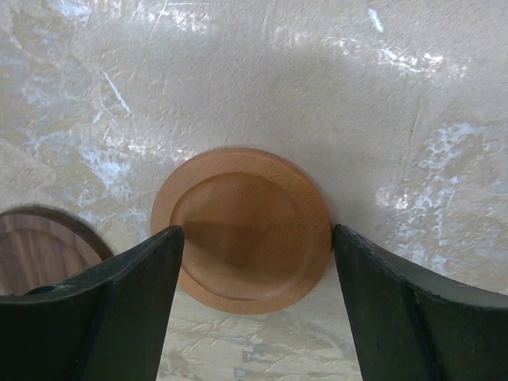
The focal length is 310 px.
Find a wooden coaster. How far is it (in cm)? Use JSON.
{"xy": [252, 216], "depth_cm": 14.8}
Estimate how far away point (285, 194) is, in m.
0.142
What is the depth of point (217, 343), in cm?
18.6
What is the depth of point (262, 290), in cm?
16.1
